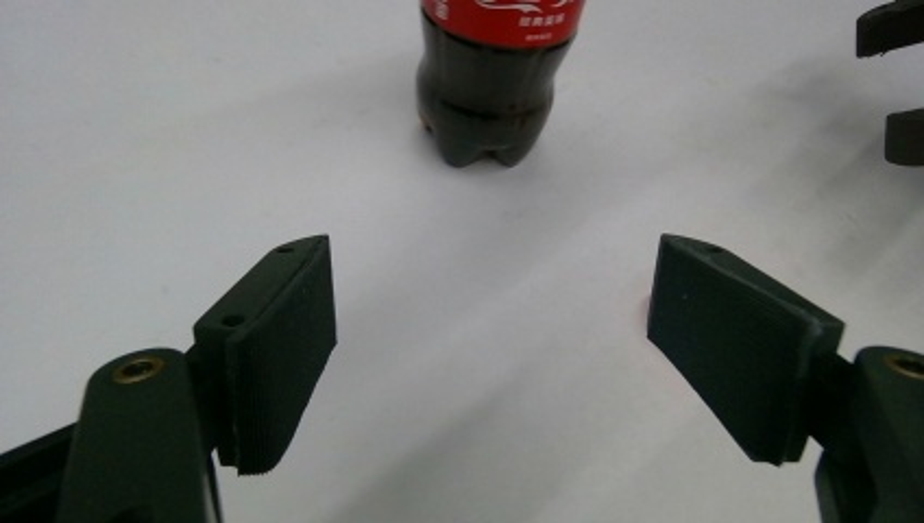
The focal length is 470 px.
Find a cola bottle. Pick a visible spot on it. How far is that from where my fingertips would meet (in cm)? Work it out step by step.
Where the fingertips would meet: pixel (502, 293), depth ≈ 11.4 cm
Cola bottle: pixel (495, 40), depth ≈ 16.4 cm
Ahead = object depth − fingertip depth = 16.4 − 11.4 = 5.0 cm
Right of the fingertips ≈ 0.2 cm
Down from the fingertips ≈ -8.5 cm
Total distance = √(ahead² + right² + down²) = √(5.0² + 0.2² + (-8.5)²) = 9.9 cm
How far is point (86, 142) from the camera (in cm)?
20.7
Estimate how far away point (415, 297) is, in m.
0.182
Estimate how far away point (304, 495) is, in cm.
14.2
